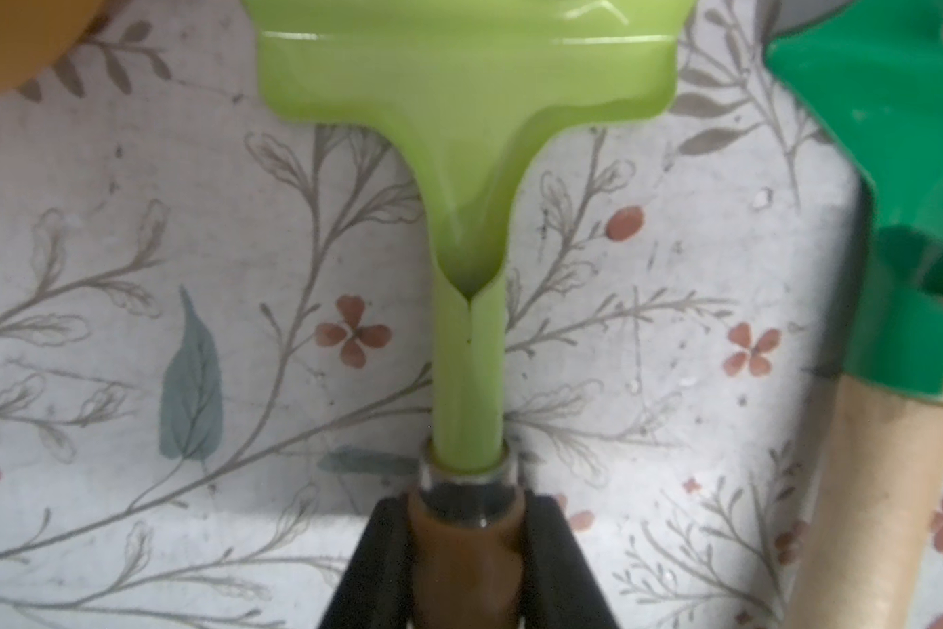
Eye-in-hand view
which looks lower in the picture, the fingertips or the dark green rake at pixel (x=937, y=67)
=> In the picture, the fingertips appear lower than the dark green rake at pixel (x=937, y=67).
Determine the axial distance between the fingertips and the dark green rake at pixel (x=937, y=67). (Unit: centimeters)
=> Approximately 2.1 cm.
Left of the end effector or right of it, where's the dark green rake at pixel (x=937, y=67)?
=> Should be right.
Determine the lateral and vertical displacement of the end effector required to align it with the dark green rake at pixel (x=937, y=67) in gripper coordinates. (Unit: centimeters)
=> Shift 8.1 cm to the right and 8.1 cm up.
